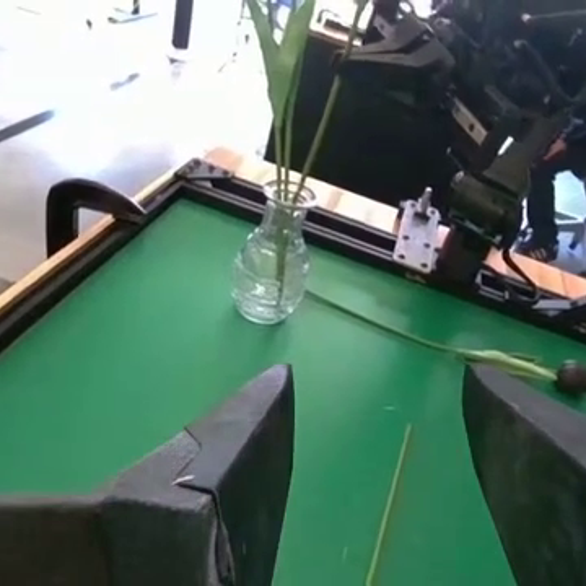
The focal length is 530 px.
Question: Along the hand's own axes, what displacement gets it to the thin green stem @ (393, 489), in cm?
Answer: 3.8 centimetres right / 22.6 centimetres down / 24.1 centimetres forward

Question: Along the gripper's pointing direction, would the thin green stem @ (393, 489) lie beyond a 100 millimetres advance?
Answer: yes

